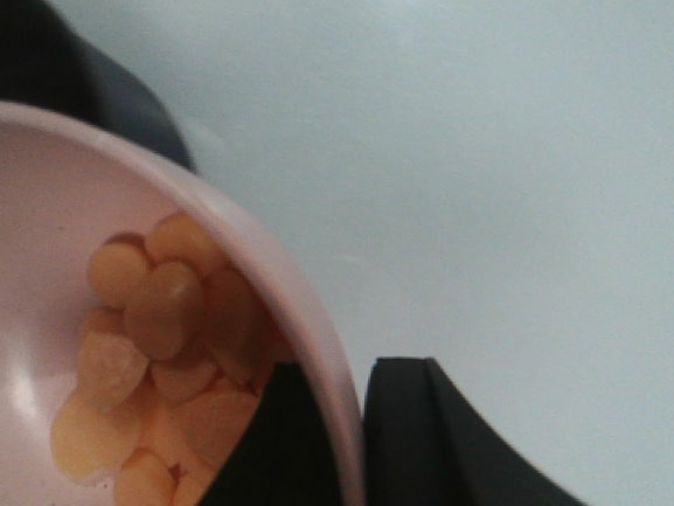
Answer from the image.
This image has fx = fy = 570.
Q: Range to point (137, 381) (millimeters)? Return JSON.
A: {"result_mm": 150}
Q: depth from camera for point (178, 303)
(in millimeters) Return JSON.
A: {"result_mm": 137}
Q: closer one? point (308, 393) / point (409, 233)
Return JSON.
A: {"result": "point (308, 393)"}
